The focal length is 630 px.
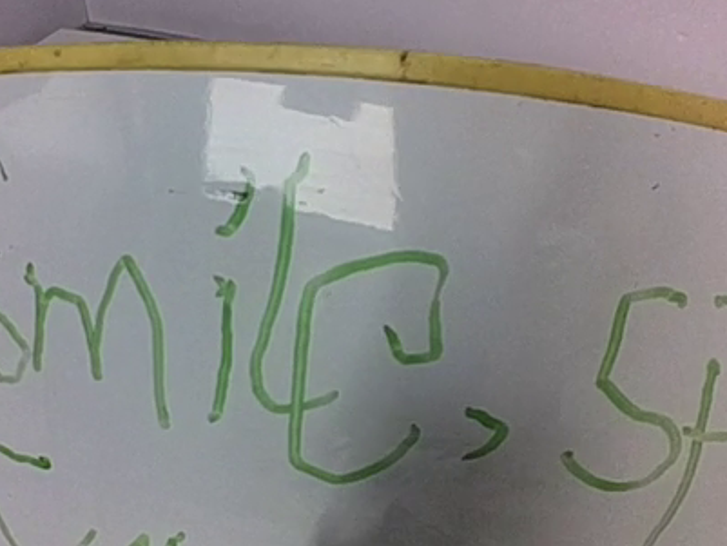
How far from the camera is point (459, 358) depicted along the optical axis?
4.65 inches

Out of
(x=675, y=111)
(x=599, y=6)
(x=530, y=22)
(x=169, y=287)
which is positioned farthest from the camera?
(x=530, y=22)

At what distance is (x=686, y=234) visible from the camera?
0.107 metres

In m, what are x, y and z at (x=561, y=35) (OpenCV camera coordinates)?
(0.152, -0.180, 0.438)

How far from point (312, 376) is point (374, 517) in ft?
0.117

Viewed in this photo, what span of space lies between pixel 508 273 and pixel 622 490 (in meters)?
0.055

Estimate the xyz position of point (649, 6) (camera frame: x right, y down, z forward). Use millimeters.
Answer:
(207, -190, 389)

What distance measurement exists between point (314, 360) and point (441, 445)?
0.031m

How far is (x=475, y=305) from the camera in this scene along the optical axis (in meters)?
0.115

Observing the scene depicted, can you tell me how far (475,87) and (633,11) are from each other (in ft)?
1.237

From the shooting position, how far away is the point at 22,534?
14.6cm

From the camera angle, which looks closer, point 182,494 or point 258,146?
point 258,146

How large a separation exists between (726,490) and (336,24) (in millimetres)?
494

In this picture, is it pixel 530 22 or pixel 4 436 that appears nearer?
pixel 4 436

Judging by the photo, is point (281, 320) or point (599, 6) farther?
point (599, 6)

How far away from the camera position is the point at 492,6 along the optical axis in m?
0.447

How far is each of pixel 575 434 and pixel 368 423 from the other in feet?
0.139

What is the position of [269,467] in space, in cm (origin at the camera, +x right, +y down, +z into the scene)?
(-2.0, 4.2, 12.9)

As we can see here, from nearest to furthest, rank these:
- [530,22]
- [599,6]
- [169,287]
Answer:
[169,287], [599,6], [530,22]

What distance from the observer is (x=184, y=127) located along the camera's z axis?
0.373ft

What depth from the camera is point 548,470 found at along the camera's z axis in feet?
0.398

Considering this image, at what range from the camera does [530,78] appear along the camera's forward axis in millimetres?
104

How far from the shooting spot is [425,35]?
19.34 inches
